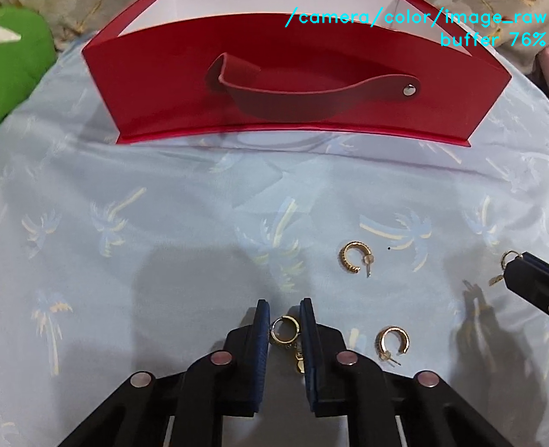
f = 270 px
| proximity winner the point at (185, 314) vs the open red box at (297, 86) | point at (185, 314) |
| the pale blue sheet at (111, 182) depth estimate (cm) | 16.7 |
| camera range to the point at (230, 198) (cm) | 16.1 |
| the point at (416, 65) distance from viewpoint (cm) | 14.2 |
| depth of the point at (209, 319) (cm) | 12.4 |
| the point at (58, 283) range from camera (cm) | 12.8 |
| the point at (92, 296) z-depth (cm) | 12.6 |
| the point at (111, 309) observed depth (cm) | 12.3 |
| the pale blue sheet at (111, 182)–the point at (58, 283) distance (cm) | 8.1 |
